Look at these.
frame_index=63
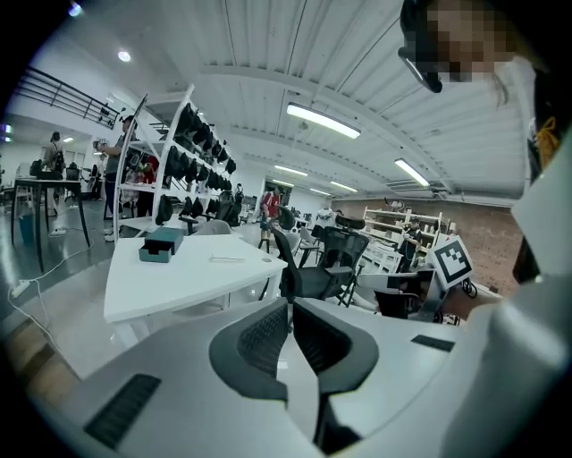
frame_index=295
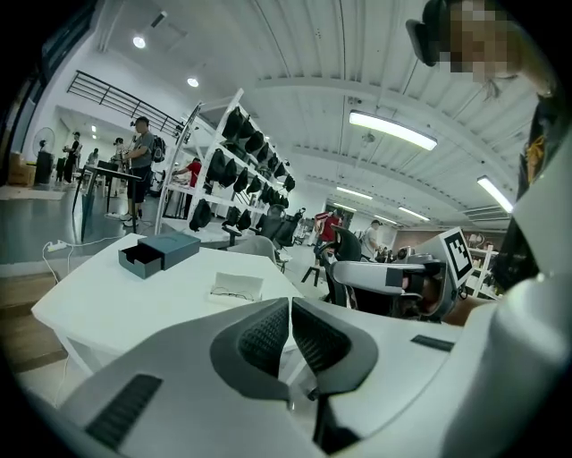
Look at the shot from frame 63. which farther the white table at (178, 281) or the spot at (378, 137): The spot at (378, 137)
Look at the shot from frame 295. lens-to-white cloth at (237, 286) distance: 0.4 m
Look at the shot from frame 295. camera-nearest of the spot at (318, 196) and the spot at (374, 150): The spot at (374, 150)
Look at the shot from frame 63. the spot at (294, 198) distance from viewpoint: 5.0 m
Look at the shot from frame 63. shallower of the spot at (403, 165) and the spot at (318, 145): The spot at (403, 165)
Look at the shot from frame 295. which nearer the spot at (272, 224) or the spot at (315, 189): The spot at (272, 224)
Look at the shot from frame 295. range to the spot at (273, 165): 1.8 m
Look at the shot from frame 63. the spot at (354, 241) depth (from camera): 1.4 m
